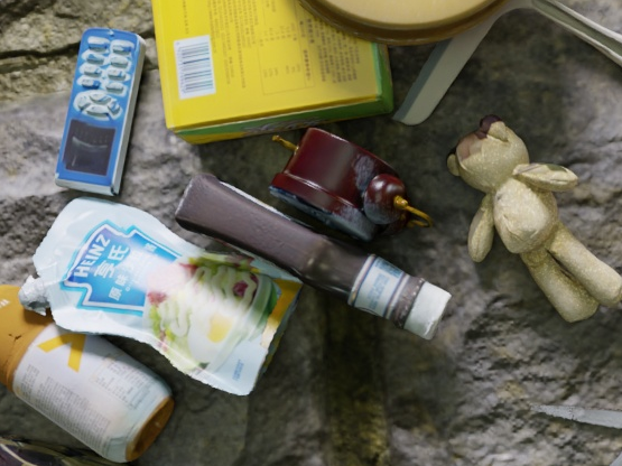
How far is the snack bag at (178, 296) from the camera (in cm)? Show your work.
Opposite edges: (37, 247), (277, 342)
Physical size ≈ 18.6 cm
Apparent size = √((277 - 37)² + (342 - 247)²) = 258 px
Focal length ≈ 1030 px
Distance = focal length × physical size / apparent size = 1030 × 18.6 / 258 = 74.3 cm
